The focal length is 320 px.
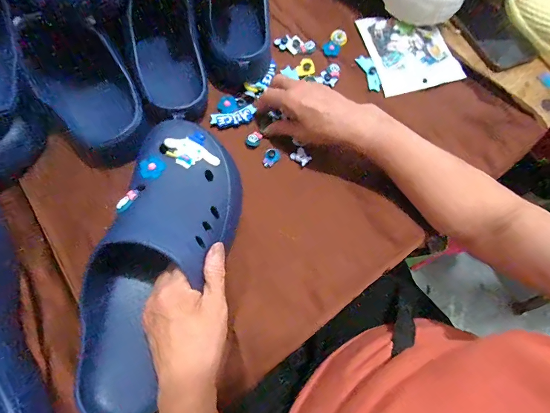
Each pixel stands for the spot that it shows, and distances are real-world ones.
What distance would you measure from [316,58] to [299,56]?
0.024 meters

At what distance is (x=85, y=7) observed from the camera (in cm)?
37.6

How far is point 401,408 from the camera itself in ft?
0.861

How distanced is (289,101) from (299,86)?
0.072 ft

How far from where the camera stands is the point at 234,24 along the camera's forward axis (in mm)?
422

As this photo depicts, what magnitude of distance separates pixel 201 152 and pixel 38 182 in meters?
0.206

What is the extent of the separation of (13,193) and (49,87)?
0.129 metres

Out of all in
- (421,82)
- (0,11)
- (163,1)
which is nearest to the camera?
(0,11)

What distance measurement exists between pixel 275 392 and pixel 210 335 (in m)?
0.191

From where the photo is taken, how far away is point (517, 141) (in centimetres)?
42.0

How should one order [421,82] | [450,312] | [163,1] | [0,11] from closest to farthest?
1. [0,11]
2. [163,1]
3. [421,82]
4. [450,312]

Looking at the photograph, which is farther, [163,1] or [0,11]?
[163,1]

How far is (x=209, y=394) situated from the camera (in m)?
0.261

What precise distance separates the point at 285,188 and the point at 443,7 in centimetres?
33.5

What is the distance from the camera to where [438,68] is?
0.457 meters

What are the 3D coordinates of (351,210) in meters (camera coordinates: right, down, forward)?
(0.093, 0.004, 0.393)

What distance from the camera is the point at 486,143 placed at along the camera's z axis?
413 millimetres

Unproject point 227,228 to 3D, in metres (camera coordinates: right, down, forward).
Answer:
(-0.050, 0.023, 0.335)

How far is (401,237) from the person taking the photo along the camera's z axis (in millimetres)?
380

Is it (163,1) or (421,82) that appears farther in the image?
(421,82)

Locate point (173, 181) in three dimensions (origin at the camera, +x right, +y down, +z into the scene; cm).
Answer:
(-10.1, -2.5, 32.5)

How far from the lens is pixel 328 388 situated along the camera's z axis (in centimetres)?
37.5

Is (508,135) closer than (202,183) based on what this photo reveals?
No
